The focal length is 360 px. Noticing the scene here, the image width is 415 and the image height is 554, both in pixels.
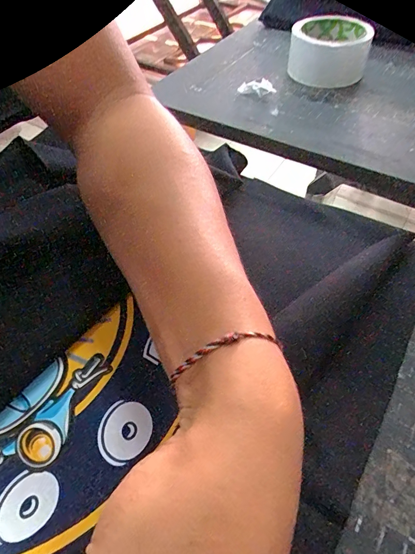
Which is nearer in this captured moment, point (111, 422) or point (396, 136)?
point (111, 422)

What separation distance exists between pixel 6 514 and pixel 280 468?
0.14 m

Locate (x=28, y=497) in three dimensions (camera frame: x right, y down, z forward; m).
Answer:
(-0.085, 0.105, 0.172)

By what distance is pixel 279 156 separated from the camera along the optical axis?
383mm

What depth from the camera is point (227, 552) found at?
0.316ft

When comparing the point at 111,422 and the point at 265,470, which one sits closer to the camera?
the point at 265,470

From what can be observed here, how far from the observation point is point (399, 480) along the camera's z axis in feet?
0.58

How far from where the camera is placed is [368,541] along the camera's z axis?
0.16m

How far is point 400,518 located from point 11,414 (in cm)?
20.3

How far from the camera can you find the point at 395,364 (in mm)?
217

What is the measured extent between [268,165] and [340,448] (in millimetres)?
307

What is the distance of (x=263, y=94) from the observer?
0.42m

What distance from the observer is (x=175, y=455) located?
0.11 metres

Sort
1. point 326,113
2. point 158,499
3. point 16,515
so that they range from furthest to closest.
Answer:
1. point 326,113
2. point 16,515
3. point 158,499

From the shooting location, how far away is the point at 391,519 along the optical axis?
0.17 meters

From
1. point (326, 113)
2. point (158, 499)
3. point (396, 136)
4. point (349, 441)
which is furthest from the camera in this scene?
point (326, 113)

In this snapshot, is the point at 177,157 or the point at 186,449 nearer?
the point at 186,449

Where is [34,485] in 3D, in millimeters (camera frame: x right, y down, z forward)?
(-84, 101, 175)

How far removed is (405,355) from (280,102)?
12.98 inches

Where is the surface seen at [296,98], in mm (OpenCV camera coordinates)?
(107, -214, 432)

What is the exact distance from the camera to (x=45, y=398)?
0.20m

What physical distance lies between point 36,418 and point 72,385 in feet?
0.08

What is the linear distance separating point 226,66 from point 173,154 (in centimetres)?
36.2
